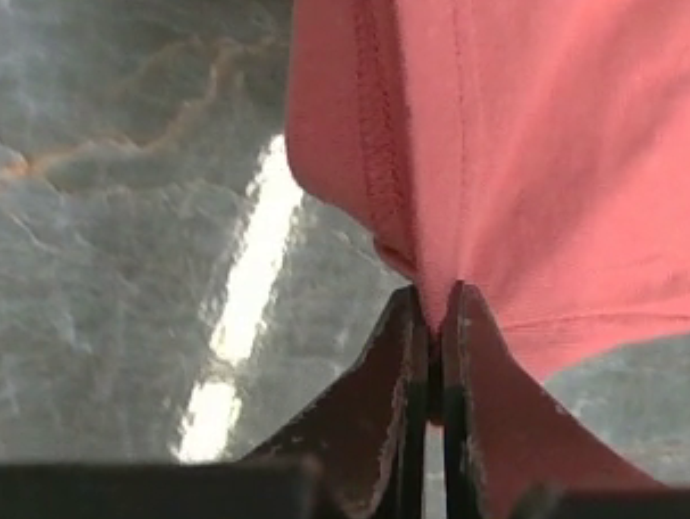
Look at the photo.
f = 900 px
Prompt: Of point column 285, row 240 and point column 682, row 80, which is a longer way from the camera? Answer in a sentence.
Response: I'd go with point column 285, row 240.

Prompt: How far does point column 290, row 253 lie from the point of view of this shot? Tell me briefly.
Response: About 11.5 inches.

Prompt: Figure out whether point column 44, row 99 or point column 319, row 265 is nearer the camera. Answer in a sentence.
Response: That's point column 44, row 99.

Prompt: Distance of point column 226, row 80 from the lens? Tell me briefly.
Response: Maybe 10.5 inches.

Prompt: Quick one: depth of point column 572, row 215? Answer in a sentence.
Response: Its depth is about 9.6 inches.

